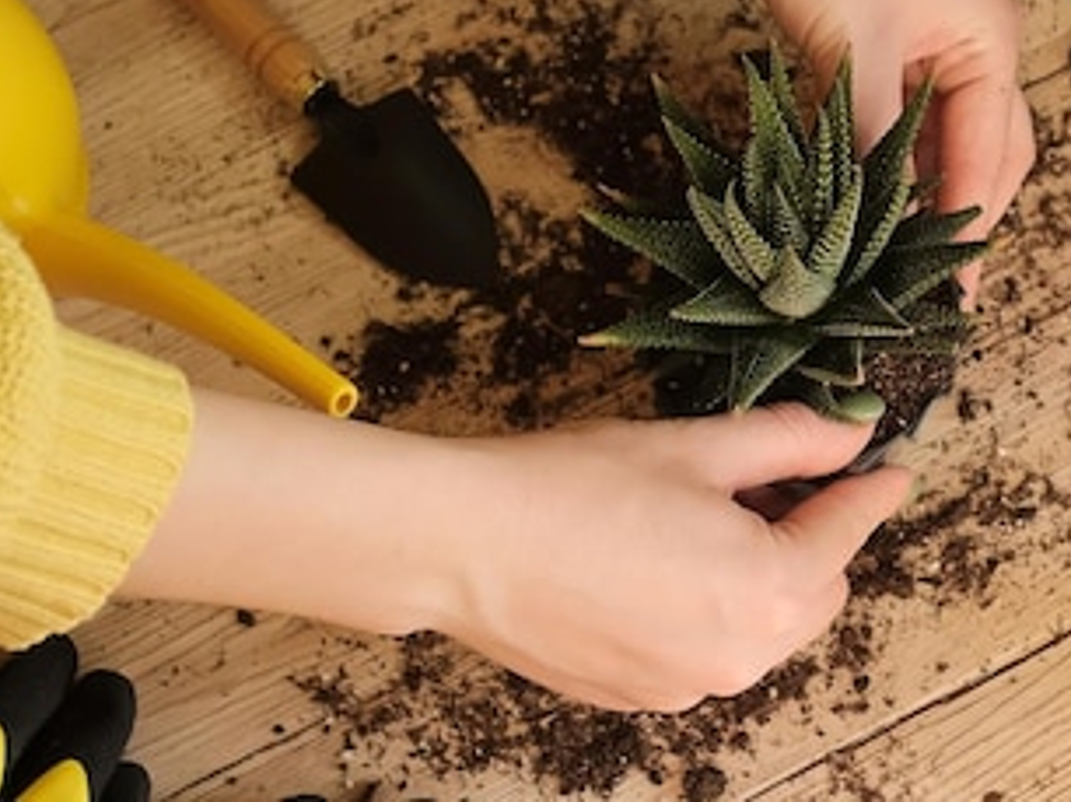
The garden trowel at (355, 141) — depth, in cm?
120.4 centimetres.

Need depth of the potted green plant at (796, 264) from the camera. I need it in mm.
1086 millimetres.

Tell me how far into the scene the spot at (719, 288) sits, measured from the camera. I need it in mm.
1111 millimetres.

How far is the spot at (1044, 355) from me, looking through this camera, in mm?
1202 millimetres.

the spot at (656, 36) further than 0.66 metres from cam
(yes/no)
Yes.

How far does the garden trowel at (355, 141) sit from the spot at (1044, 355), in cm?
27.4 centimetres.

